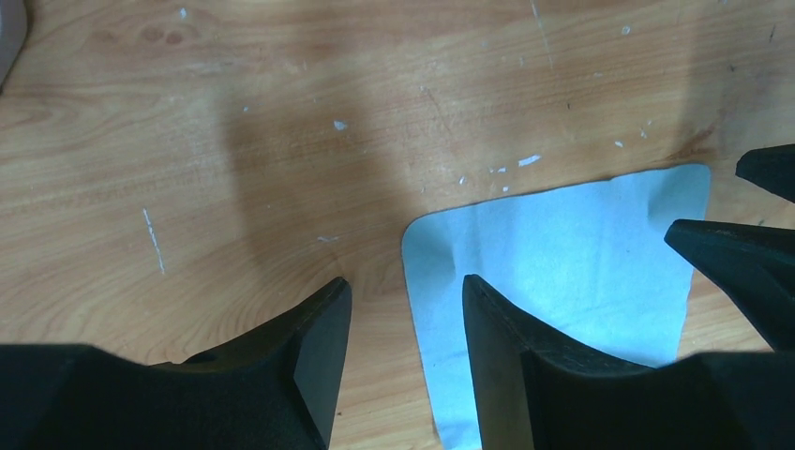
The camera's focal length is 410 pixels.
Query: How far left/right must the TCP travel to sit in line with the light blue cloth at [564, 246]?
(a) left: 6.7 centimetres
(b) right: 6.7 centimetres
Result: (b)
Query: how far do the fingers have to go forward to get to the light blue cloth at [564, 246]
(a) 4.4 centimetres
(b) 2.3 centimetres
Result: (b)
